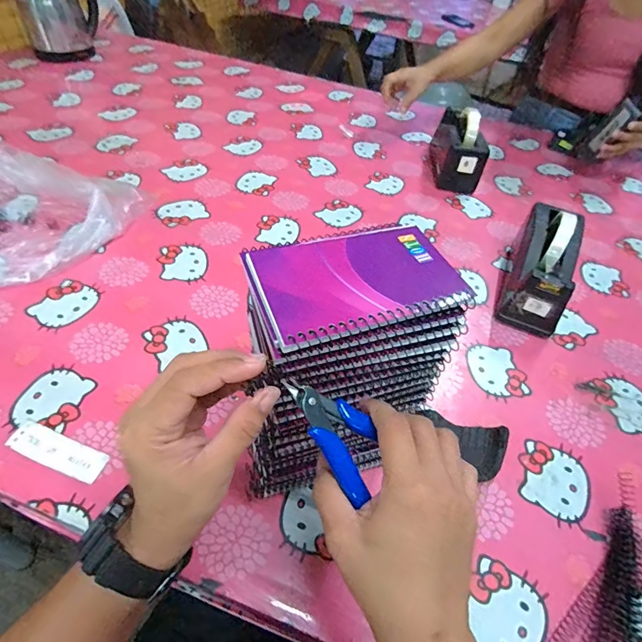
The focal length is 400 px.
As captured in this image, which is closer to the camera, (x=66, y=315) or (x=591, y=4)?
(x=66, y=315)

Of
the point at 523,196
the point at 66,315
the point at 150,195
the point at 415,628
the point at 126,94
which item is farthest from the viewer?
the point at 126,94

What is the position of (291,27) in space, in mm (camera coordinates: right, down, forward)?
(-147, -1472, 2019)

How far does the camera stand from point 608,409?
506mm

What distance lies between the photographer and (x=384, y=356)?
270 millimetres

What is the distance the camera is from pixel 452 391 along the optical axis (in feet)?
1.646

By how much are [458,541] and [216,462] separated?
0.136m

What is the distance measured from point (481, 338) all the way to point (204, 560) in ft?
1.420

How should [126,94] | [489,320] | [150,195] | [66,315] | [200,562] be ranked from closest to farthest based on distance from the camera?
[200,562] < [66,315] < [489,320] < [150,195] < [126,94]

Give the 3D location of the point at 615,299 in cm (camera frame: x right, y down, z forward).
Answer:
(47.0, -3.4, 64.3)

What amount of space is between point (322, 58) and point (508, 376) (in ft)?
7.169

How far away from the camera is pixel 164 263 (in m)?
0.613

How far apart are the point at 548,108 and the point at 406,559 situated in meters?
1.198

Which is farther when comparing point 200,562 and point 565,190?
point 565,190

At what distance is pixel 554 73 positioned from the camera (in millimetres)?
980

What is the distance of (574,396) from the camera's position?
51.4 cm

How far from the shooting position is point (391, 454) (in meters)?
0.224

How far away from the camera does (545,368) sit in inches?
21.22

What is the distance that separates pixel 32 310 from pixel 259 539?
0.417 m

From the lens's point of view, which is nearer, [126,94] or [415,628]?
[415,628]

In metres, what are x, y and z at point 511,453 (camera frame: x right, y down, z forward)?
(0.216, 0.150, 0.456)

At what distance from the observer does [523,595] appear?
36.8 cm
